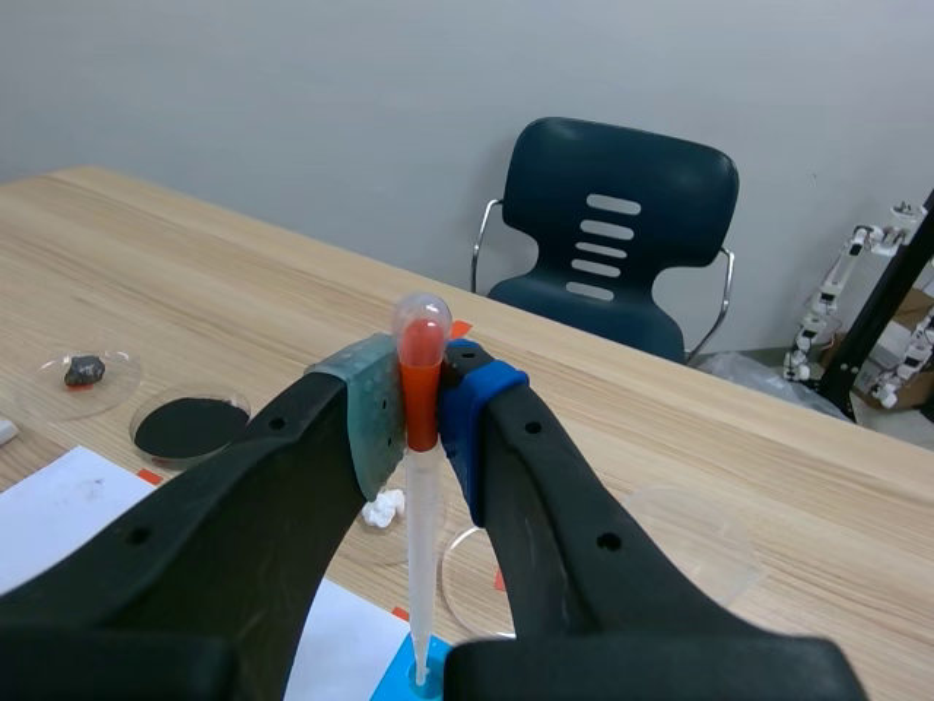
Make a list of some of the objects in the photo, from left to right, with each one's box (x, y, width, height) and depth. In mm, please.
white paper sheet: [0, 448, 409, 253], 336 mm
petri dish: [18, 350, 124, 72], 466 mm
dark gray rock: [64, 355, 41, 32], 477 mm
petri dish: [130, 383, 121, 87], 453 mm
black powder: [133, 397, 117, 62], 453 mm
petri dish: [341, 469, 107, 96], 390 mm
white cotton ball: [362, 489, 42, 40], 408 mm
petri dish: [441, 526, 73, 112], 374 mm
dark green chair: [471, 117, 267, 245], 1151 mm
petri dish: [623, 486, 142, 120], 361 mm
clear plastic bag: [698, 352, 148, 69], 1661 mm
cardboard box: [820, 286, 114, 124], 1669 mm

